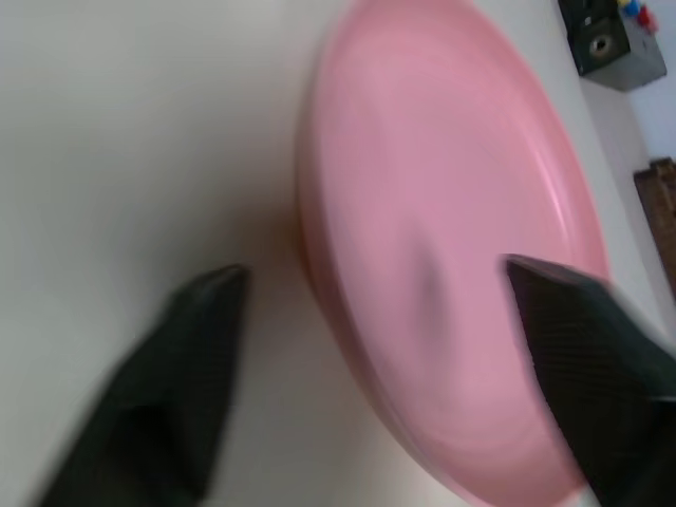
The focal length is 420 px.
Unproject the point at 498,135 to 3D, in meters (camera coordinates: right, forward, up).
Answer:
(0.089, 0.224, 0.063)

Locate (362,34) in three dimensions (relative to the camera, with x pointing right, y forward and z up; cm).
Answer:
(1.1, 14.7, 7.7)

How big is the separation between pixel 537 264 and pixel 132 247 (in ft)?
0.301

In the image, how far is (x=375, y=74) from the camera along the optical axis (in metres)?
0.156

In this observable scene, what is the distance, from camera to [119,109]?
10.0cm

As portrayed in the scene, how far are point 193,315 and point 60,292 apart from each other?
0.108 feet

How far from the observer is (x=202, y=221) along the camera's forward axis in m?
0.106

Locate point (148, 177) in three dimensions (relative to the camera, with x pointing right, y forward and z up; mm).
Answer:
(-44, 100, 18)

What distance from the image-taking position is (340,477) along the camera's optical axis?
110mm

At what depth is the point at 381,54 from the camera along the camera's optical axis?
159 mm

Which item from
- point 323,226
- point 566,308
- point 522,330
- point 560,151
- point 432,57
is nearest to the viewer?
point 566,308

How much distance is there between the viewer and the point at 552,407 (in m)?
0.079

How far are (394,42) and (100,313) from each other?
0.143m

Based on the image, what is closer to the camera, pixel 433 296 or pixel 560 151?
pixel 433 296

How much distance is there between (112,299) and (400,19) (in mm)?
147

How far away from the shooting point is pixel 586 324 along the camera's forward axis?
7.0 centimetres

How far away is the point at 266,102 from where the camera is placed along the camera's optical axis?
0.128 m

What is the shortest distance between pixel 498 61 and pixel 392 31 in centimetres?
8.5

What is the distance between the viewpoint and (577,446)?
0.237 feet

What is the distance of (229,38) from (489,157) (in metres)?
0.142

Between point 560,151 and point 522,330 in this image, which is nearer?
point 522,330

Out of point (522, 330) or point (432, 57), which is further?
point (432, 57)

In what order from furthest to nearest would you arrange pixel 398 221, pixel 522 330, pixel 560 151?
pixel 560 151
pixel 398 221
pixel 522 330
